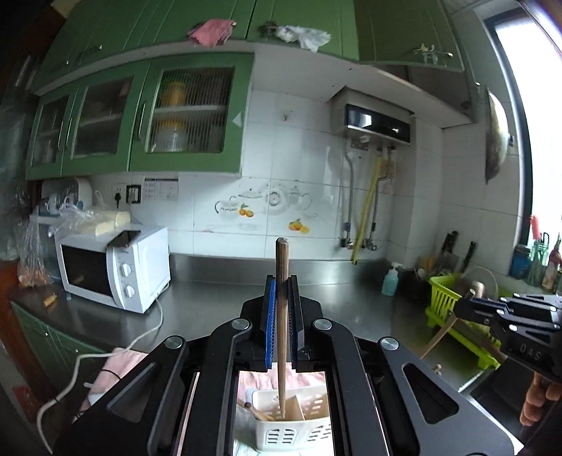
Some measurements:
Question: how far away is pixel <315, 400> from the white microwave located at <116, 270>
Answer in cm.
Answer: Best guess: 64.5 cm.

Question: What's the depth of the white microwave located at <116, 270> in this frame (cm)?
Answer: 51.9 cm.

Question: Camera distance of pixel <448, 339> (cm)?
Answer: Its depth is about 52.3 cm.

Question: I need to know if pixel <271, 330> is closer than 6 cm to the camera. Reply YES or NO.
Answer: NO

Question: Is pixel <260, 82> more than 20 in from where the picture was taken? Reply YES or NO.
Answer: YES

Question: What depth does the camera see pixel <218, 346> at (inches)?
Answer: Roughly 2.6 in.

